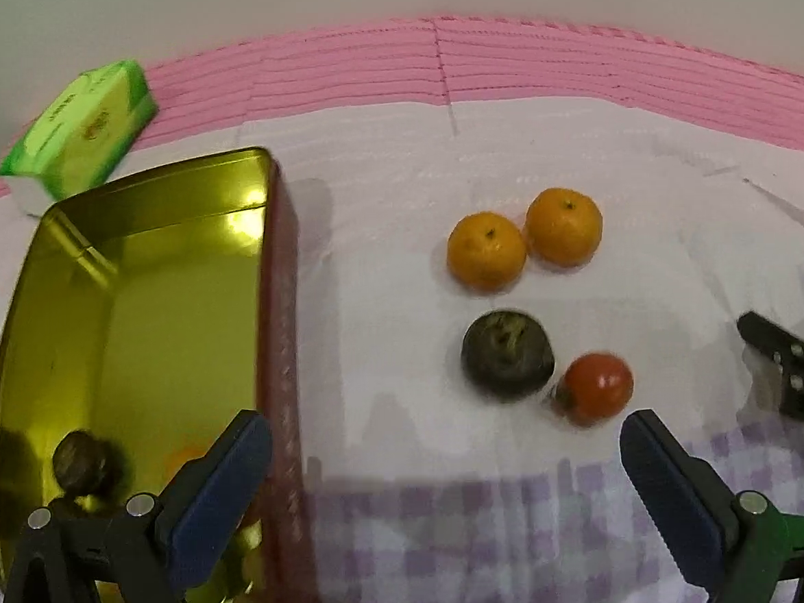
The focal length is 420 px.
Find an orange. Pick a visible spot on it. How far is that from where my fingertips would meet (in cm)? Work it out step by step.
Where the fingertips would meet: pixel (446, 403), depth ≈ 13.1 cm
Orange: pixel (485, 249), depth ≈ 19.2 cm
Forward = object depth - fingertip depth = 19.2 - 13.1 = 6.1 cm
Right of the fingertips ≈ 1.8 cm
Down from the fingertips ≈ -5.5 cm
Distance = sqrt(forward^2 + right^2 + down^2) = sqrt(6.1^2 + 1.8^2 + (-5.5)^2) = 8.4 cm
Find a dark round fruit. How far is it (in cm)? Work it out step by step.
Pixel: (508, 360)
Opposite edges: (491, 311), (520, 397)
Apparent size = sqrt((520 - 491)^2 + (397 - 311)^2) = 91 px
Real size ≈ 3.9 cm
Distance from the camera = focal length * real size / apparent size = 420 * 3.9 / 91 = 18.0 cm
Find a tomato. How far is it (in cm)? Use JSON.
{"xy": [592, 390], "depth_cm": 16.4}
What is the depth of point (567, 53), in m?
0.331
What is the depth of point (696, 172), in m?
0.255
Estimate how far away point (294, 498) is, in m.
0.145
